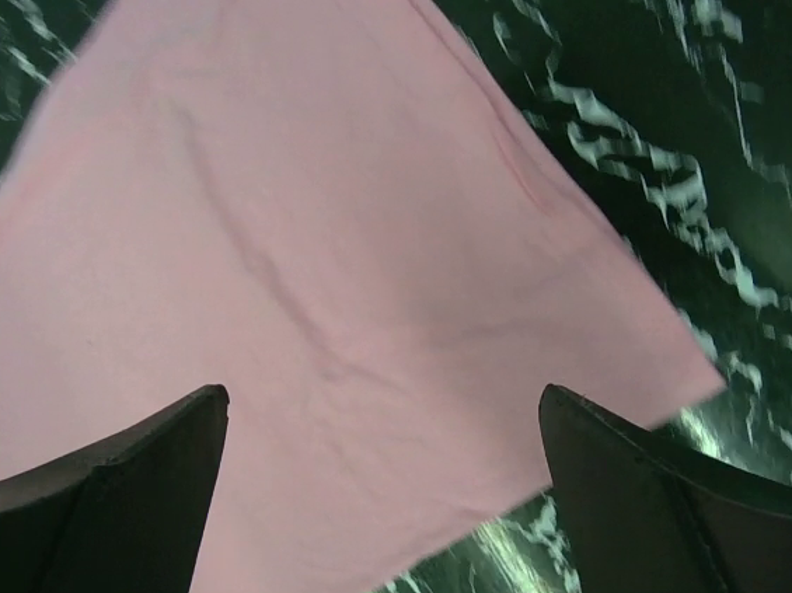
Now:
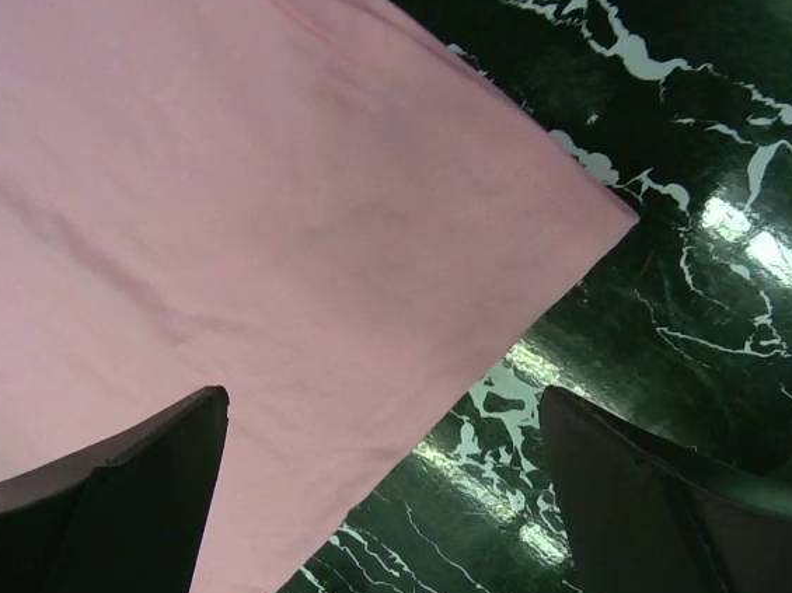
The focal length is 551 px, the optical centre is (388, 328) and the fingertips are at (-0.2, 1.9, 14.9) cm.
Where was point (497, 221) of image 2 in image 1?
[627, 356]
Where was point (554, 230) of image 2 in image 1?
[669, 374]
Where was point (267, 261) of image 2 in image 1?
[432, 340]
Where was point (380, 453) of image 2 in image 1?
[467, 513]
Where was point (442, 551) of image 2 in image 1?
out of view
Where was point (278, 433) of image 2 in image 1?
[381, 477]
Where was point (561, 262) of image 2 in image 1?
[668, 398]
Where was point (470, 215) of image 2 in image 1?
[609, 347]
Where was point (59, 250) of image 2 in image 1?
[258, 280]
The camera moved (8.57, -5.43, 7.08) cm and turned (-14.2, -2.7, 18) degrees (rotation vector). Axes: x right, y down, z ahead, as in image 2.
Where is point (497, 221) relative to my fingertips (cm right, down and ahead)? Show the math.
In image 1: (627, 356)
Lens distortion: small
Without the rotation = (627, 356) rotated by (14.2, 2.7, -18) degrees = (642, 134)
Parallax in x = 642 − 497 = 145 px
Pixels from centre = 642 − 388 = 254 px
Depth = (focal length × move right − pixels from centre × move ahead) ÷ parallax = (551 × 8.57 − 254 × 7.08) ÷ 145 = (4722.07 − 1798.32) ÷ 145 = 2923.75 ÷ 145 = 20.2 cm
Right of the camera = (x − centre x) × depth ÷ focal length = (497 − 388) × 20.2 ÷ 551 = 4.0 cm
Down from the camera = (y − centre y) × depth ÷ focal length = (221 − 328) × 20.2 ÷ 551 = -3.9 cm
Offset = (right, down, depth) − fingertips = (4.0, -3.9, 20.2) − (-0.2, 1.9, 14.9) = (4.2, -5.8, 5.3) cm
Between the fingers? no
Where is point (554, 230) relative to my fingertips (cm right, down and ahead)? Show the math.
In image 1: (669, 374)
Lens distortion: small
Without the rotation = (669, 374) rotated by (14.2, 2.7, -18) degrees = (690, 139)
Parallax in x = 690 − 554 = 136 px
Pixels from centre = 690 − 388 = 302 px
Depth = (focal length × move right − pixels from centre × move ahead) ÷ parallax = (551 × 8.57 − 302 × 7.08) ÷ 136 = (4722.07 − 2138.16) ÷ 136 = 2583.91 ÷ 136 = 19.0 cm
Right of the camera = (x − centre x) × depth ÷ focal length = (554 − 388) × 19.0 ÷ 551 = 5.7 cm
Down from the camera = (y − centre y) × depth ÷ focal length = (230 − 328) × 19.0 ÷ 551 = -3.4 cm
Offset = (right, down, depth) − fingertips = (5.7, -3.4, 19.0) − (-0.2, 1.9, 14.9) = (5.9, -5.3, 4.1) cm
Between the fingers? no
